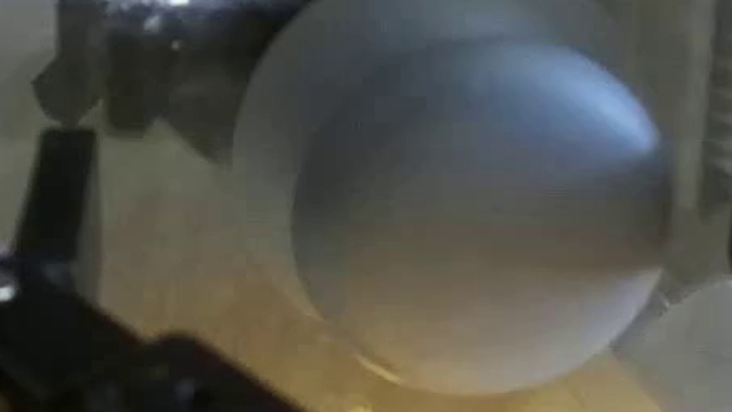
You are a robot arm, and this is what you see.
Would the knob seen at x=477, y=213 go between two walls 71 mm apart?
Yes.
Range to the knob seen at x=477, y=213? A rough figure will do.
15 cm.
